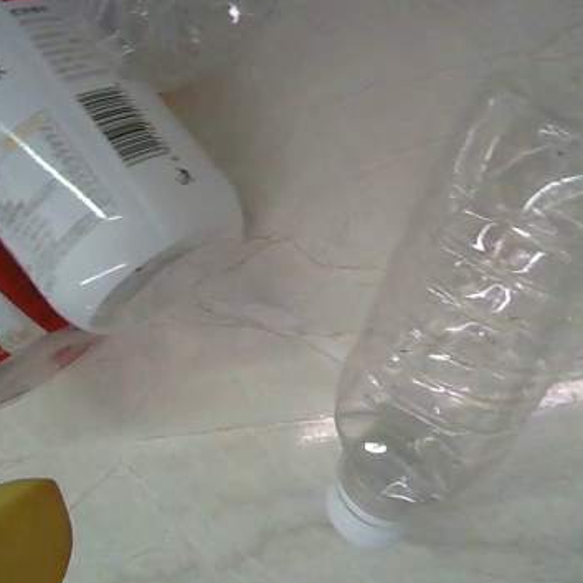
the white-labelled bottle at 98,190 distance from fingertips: 12.9 cm
